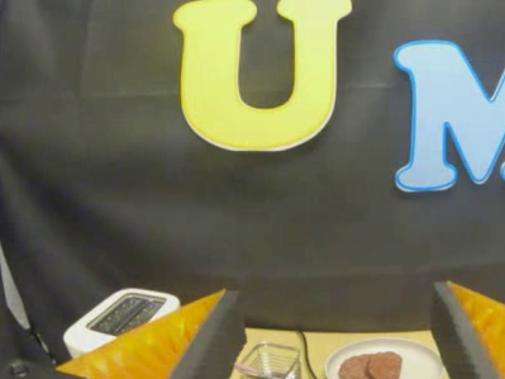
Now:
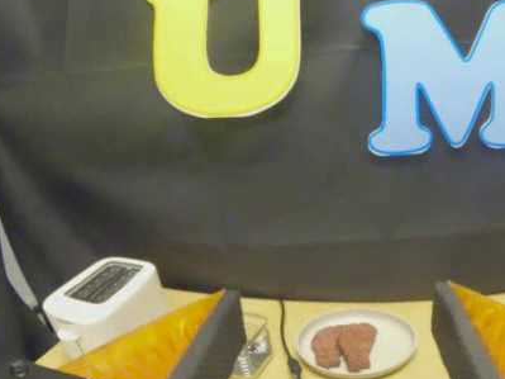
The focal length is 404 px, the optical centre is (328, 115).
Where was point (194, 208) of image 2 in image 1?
[216, 240]
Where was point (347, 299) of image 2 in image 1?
[371, 329]
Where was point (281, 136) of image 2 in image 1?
[310, 170]
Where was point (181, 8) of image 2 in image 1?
[212, 36]
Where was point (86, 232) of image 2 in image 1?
[96, 260]
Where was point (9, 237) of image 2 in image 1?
[9, 262]
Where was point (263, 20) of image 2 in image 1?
[299, 56]
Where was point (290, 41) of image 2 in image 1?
[326, 78]
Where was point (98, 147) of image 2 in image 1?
[115, 174]
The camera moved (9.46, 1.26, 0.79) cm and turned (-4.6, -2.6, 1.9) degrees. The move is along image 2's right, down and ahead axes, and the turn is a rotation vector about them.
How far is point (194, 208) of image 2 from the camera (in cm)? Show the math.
Match in image 1: (216, 240)
Lens distortion: too large to triangulate
Depth: about 78.5 cm
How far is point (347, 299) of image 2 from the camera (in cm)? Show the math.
Match in image 1: (371, 329)
Lens distortion: too large to triangulate
Depth: about 78.0 cm
